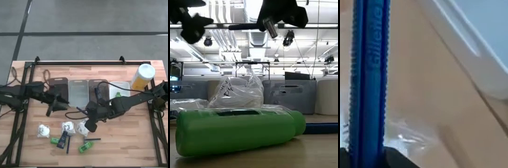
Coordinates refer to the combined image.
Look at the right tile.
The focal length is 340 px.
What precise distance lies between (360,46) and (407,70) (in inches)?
7.52

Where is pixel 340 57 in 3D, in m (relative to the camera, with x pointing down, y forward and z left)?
(-0.023, 0.291, 0.072)

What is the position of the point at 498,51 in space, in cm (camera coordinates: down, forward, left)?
(-2.6, 29.7, -5.6)

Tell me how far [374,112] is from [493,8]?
0.228 meters

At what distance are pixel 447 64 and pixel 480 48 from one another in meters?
0.071

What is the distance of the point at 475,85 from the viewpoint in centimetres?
29.0

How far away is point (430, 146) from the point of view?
0.903 feet

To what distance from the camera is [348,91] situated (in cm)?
28.3

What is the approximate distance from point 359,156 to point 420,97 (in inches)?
7.41

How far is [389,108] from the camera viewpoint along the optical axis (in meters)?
0.281

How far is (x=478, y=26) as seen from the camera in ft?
0.989

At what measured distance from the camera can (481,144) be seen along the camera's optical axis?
27.8cm

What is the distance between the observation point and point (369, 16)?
10.0 centimetres

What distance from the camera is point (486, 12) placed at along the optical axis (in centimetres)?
30.5
